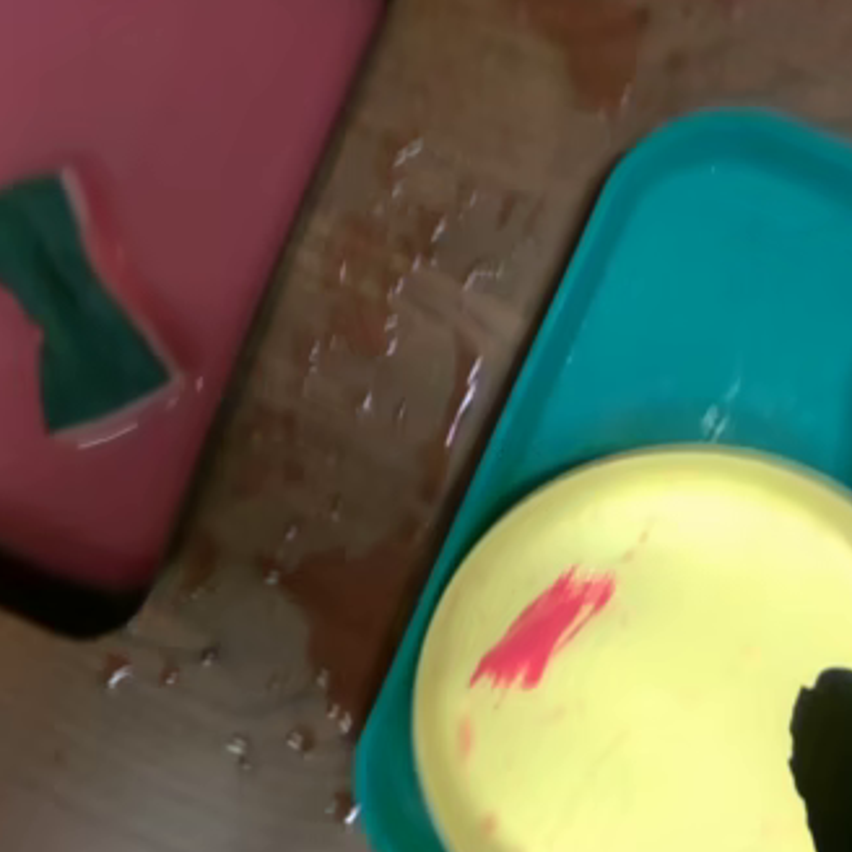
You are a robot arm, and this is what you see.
Please determine whether the teal tray located at [777, 261] exceeds 10 centimeters in straight-line distance from the gripper's fingertips. Answer: Yep.
In the wrist camera image, does the green sponge located at [19, 229] need to be moved right or left to be at the teal tray located at [777, 261]? Answer: Right.
would the gripper's fingertips end up short of the green sponge located at [19, 229] after going 10 centimeters forward? Answer: Yep.
